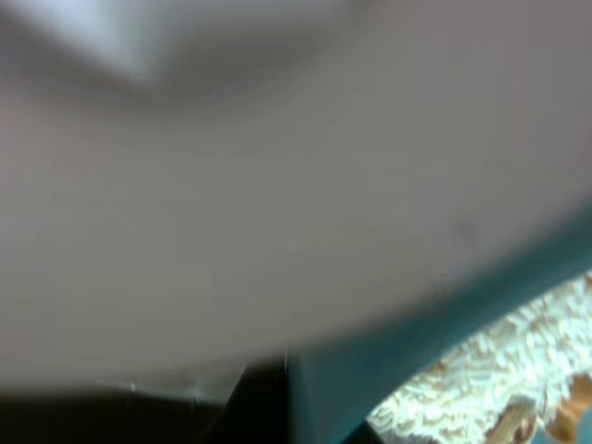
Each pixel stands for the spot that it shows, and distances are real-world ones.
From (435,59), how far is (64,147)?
2.82 inches

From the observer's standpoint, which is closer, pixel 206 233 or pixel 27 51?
pixel 27 51

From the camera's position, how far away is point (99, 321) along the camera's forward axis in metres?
0.096

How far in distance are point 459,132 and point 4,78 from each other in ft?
0.280

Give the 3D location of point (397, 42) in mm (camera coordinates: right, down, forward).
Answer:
(18, -32, 72)

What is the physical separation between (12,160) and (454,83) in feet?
0.282

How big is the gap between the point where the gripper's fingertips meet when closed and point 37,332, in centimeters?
6.1

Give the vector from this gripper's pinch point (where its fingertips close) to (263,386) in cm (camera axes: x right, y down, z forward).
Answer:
(-0.3, -0.7, -2.8)

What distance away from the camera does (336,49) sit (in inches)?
2.82

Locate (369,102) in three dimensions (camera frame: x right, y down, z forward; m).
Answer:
(0.014, -0.023, 0.078)

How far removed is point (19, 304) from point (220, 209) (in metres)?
0.053

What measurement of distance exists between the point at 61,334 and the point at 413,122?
9.6cm

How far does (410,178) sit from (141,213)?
0.058 m

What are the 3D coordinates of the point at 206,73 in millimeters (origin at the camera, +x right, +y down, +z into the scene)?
(-16, -26, 71)

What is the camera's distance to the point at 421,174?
0.286 feet

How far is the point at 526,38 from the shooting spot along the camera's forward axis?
0.246 ft

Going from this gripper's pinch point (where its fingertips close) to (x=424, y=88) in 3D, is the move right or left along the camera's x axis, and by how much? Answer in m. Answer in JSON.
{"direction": "right", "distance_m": 0.027}

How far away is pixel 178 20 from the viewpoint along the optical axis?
2.59 inches

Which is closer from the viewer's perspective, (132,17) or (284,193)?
(132,17)

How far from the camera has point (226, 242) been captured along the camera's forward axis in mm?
90

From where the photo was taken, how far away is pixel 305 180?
85 millimetres

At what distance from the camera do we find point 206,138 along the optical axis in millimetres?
77

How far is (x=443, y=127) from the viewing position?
0.270ft

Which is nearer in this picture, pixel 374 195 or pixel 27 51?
pixel 27 51
